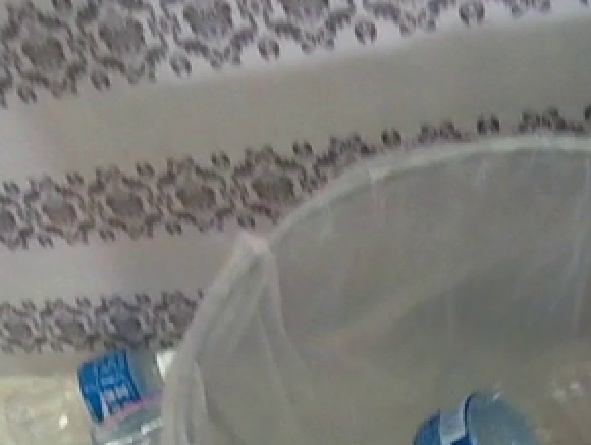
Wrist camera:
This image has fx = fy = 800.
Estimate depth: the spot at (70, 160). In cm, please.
About 58.4cm from the camera.
